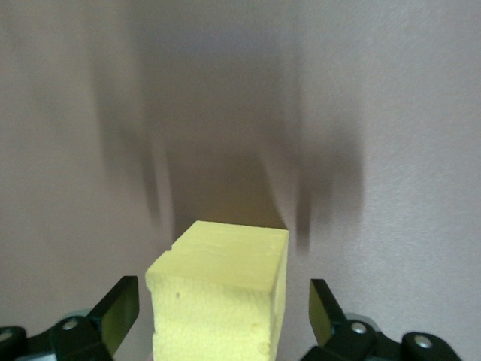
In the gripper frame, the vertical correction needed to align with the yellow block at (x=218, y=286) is 23 mm up.
